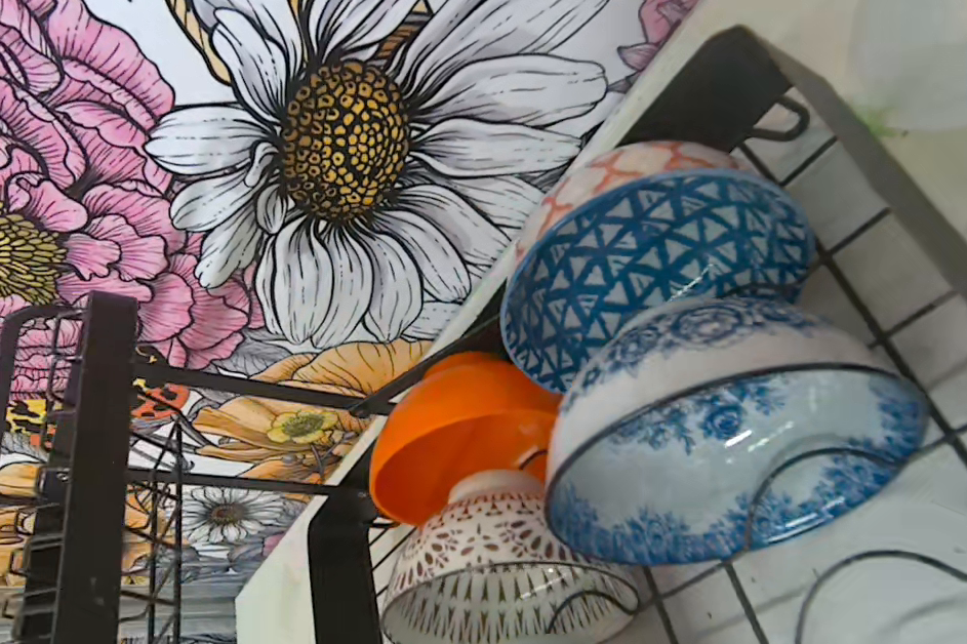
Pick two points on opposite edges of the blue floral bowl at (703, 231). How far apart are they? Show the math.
Actual span ≈ 10.9 cm
Edges: (502, 326), (794, 202)
Span in pixels = √((794 - 502)² + (326 - 202)²) = 317 px
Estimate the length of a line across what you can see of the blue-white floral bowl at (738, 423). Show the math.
Actual span ≈ 11.0 cm
Edges: (553, 440), (926, 415)
Span in pixels = √((926 - 553)² + (440 - 415)²) = 374 px
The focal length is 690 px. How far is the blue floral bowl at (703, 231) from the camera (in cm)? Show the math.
Depth = focal length · actual span / span in pixels = 690 · 10.9 / 317 = 23.7 cm
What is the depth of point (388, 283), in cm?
49.9
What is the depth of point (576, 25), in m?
0.373
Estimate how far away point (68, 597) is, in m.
0.210
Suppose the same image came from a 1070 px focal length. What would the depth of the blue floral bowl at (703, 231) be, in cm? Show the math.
Depth = focal length · actual span / span in pixels = 1070 · 10.9 / 317 = 36.8 cm
